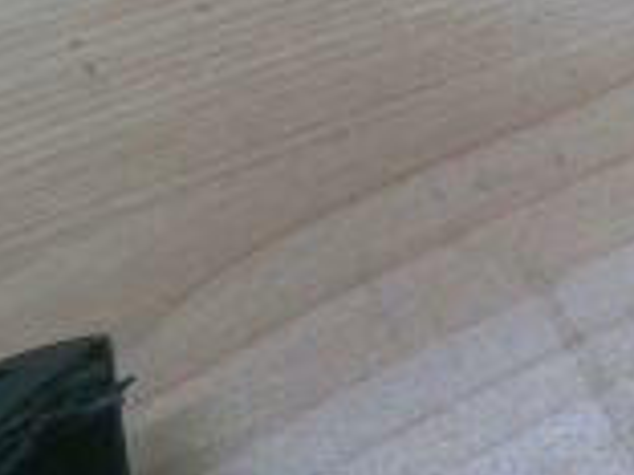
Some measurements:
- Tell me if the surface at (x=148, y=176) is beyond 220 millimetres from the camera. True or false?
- False.
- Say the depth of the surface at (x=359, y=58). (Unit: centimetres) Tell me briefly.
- The estimated depth of the surface at (x=359, y=58) from the camera is 13.0 centimetres.
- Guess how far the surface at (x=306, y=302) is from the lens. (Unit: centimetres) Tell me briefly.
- Seen from the camera, the surface at (x=306, y=302) lies at a depth of 11.1 centimetres.
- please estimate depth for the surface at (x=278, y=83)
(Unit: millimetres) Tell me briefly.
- From the lens, the surface at (x=278, y=83) is about 130 millimetres away.
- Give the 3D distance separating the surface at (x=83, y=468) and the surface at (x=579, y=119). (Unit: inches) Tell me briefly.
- The estimated distance from the surface at (x=579, y=119) to the surface at (x=83, y=468) is 3.1 inches.
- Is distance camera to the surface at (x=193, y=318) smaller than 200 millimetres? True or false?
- True.
